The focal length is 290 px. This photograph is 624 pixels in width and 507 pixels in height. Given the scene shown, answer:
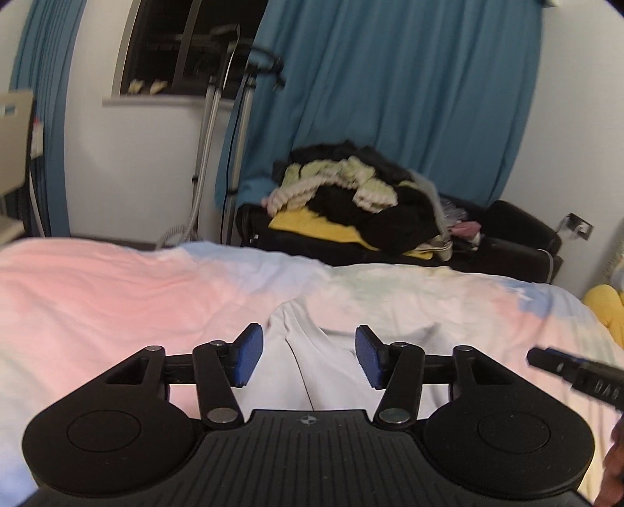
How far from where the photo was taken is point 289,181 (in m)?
1.21

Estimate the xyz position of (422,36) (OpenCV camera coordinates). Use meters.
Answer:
(0.583, -1.145, 1.076)

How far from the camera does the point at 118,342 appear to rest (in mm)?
245

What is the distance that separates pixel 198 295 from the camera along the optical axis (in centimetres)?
33.7

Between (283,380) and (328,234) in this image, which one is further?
(328,234)

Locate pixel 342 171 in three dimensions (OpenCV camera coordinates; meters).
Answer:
(0.140, -0.368, 1.153)

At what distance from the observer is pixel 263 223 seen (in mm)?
983

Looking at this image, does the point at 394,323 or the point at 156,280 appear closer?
the point at 156,280

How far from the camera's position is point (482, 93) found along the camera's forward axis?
124.8 centimetres

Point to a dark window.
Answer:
(176, 43)

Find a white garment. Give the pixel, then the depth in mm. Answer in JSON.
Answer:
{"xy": [332, 351], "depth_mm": 319}

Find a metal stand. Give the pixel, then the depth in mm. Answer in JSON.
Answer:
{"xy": [211, 129], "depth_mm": 902}

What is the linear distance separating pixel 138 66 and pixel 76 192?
2.483ft

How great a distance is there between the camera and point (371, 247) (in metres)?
1.03

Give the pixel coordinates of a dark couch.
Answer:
(519, 242)

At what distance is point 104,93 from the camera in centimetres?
100.6

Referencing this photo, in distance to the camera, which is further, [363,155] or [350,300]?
[363,155]

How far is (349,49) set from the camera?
1.11 metres

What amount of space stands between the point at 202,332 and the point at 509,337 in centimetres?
49.4

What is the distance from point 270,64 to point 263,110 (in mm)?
318

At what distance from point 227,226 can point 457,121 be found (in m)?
1.33
